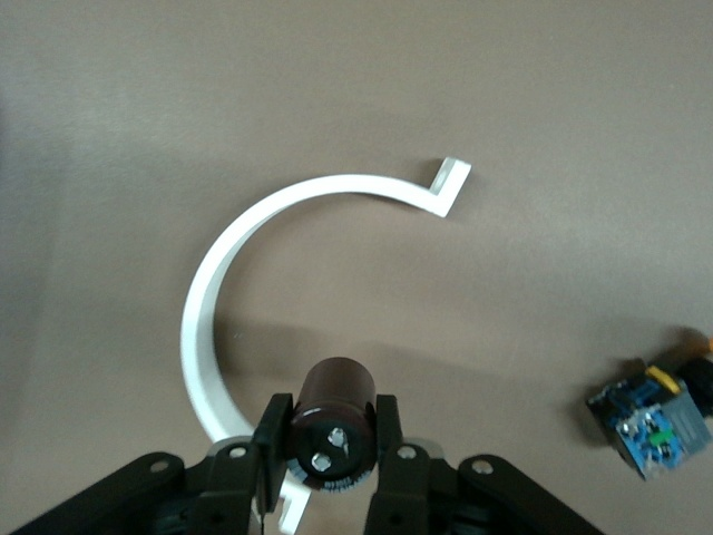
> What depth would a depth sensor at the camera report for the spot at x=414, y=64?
198 millimetres
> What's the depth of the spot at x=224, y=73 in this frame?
196 millimetres
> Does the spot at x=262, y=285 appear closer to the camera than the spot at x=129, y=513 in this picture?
nope
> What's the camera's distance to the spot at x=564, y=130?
204 millimetres
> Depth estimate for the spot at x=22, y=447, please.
222 millimetres
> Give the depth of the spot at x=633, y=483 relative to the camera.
232 millimetres
